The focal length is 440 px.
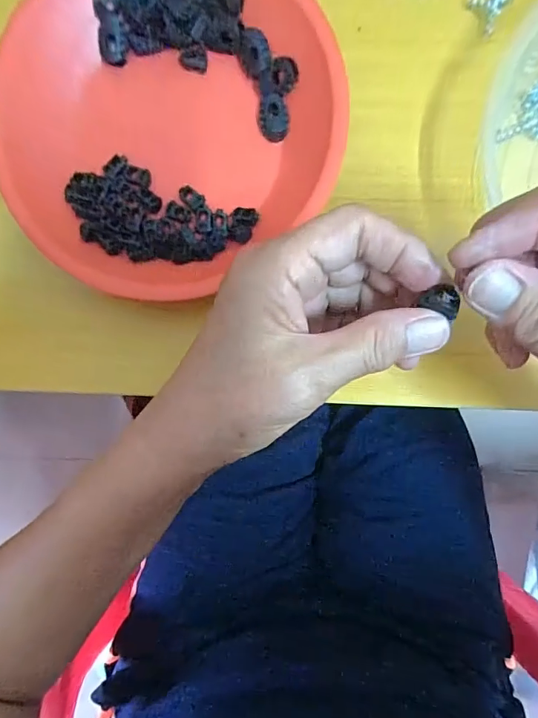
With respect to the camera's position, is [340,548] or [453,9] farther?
[340,548]

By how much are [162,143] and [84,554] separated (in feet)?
0.794

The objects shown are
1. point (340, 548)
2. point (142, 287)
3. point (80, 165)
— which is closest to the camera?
point (142, 287)

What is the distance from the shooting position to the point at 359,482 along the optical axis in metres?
0.396

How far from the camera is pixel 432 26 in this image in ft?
0.982

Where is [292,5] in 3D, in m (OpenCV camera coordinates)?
(0.013, -0.184, 0.279)

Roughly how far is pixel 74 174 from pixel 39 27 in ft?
0.245

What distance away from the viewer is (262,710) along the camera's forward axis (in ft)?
0.933

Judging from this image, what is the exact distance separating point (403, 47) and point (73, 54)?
193mm

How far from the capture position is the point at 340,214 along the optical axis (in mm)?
176

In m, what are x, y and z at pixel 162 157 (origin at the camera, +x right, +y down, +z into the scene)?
(-0.064, -0.115, 0.295)

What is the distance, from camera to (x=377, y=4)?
303 millimetres

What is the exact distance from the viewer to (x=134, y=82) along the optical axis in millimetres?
302

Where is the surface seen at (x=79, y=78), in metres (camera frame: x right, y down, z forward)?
(-0.112, -0.158, 0.297)

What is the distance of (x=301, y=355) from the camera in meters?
0.167

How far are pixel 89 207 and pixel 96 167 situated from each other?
1.01 inches

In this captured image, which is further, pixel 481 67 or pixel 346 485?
pixel 346 485

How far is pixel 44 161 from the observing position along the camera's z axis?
0.933ft

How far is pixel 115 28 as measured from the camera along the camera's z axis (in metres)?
0.295

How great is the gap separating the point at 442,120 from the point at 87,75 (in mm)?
212

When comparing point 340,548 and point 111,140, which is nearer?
point 111,140

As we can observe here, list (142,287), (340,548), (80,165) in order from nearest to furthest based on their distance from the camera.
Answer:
1. (142,287)
2. (80,165)
3. (340,548)
